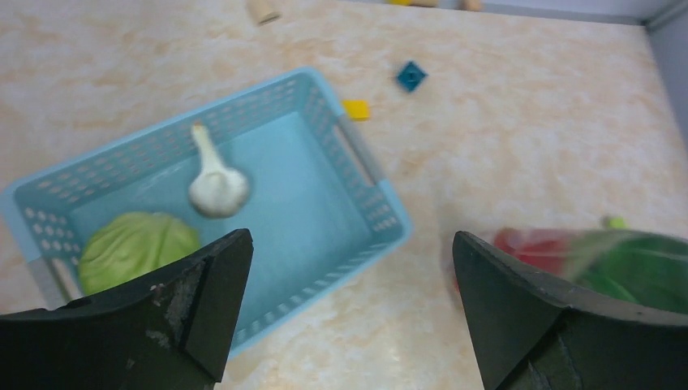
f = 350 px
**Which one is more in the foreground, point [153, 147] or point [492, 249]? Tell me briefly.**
That would be point [492, 249].

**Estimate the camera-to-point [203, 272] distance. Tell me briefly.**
Estimated at 10.2 cm.

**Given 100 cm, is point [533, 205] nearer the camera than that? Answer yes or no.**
Yes

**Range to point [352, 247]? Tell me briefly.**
It's about 41.6 cm away.

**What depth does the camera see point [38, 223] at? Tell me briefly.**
28.8 cm from the camera.

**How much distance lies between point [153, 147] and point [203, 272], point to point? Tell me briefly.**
roughly 28.4 cm

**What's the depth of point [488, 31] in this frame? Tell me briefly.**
56.5 cm from the camera.

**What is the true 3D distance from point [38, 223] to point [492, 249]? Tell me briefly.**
~35.1 cm

